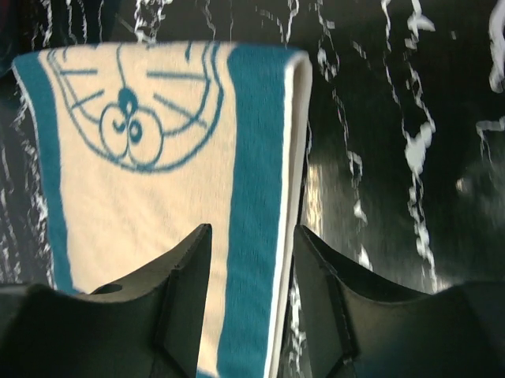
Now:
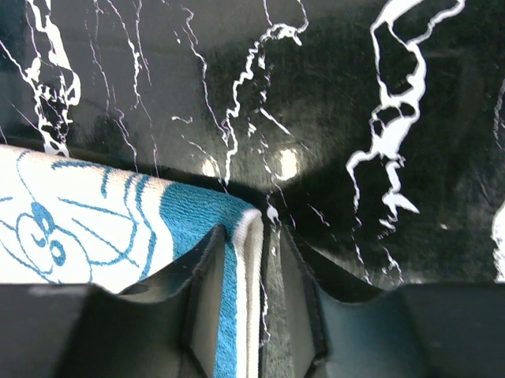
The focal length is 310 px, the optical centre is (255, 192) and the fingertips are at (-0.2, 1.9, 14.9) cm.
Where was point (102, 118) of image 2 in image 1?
[191, 8]
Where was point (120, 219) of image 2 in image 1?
[196, 82]
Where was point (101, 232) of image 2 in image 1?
[177, 101]
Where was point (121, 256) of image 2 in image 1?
[192, 120]
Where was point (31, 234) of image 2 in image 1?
[113, 122]
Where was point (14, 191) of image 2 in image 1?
[107, 83]
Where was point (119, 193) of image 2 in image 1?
[198, 58]
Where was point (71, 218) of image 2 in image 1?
[153, 95]
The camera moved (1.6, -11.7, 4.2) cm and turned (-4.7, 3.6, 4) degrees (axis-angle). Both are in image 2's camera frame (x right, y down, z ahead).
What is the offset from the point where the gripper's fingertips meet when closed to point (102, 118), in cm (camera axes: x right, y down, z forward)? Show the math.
Same point in image 1: (191, 8)
Lens distortion: small
Corrected for the turn = (191, 8) rotated by (4.7, -3.6, -4) degrees = (152, -26)
Disparity in y = -26 − 118 = -144 px
Pixels from centre = -26 − 192 = -218 px
Depth = (focal length × move down − pixels from centre × move ahead) / disparity = (310 × (-11.7) − (-218) × 4.2) / (-144) = (-3627 − (-915.6)) / (-144) = -2711.4 / (-144) = 18.8 cm
Right of the camera = (x − centre x) × depth / focal length = (102 − 255) × 18.8 / 310 = -9.3 cm
Down from the camera = (y − centre y) × depth / focal length = (118 − 192) × 18.8 / 310 = -4.5 cm
Offset = (right, down, depth) − fingertips = (-9.3, -4.5, 18.8) − (-0.2, 1.9, 14.9) = (-9.1, -6.4, 3.9) cm
Between the fingers? no
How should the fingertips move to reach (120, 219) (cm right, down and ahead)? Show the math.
Same point in image 1: (196, 82)
Lens distortion: small
Corrected for the turn = (196, 82) rotated by (4.7, -3.6, -4) degrees = (164, 56)
Disparity in y = 56 − 219 = -163 px
Pixels from centre = 56 − 192 = -136 px
Depth = (focal length × move down − pixels from centre × move ahead) / disparity = (310 × (-11.7) − (-136) × 4.2) / (-163) = (-3627 − (-571.2)) / (-163) = -3055.8 / (-163) = 18.7 cm
Right of the camera = (x − centre x) × depth / focal length = (120 − 255) × 18.7 / 310 = -8.1 cm
Down from the camera = (y − centre y) × depth / focal length = (219 − 192) × 18.7 / 310 = 1.6 cm
Offset = (right, down, depth) − fingertips = (-8.1, 1.6, 18.7) − (-0.2, 1.9, 14.9) = (-7.9, -0.3, 3.8) cm
Between the fingers? no
